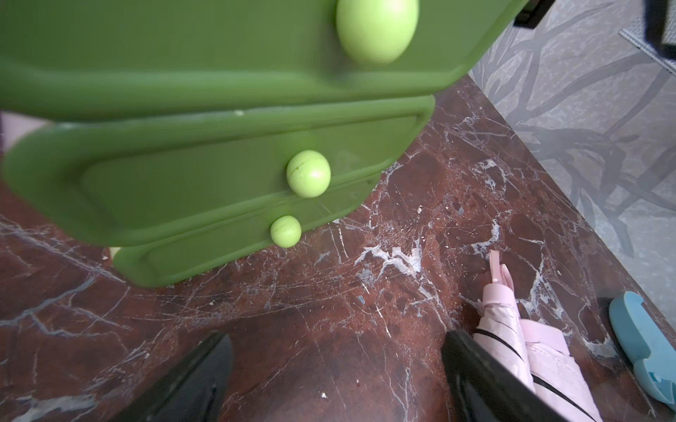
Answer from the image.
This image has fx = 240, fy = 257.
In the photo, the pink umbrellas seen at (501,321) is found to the right of the gripper.
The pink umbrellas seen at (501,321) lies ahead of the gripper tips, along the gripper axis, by 91 mm.
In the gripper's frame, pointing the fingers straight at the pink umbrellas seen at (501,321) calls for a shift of 154 mm to the right and 99 mm down.
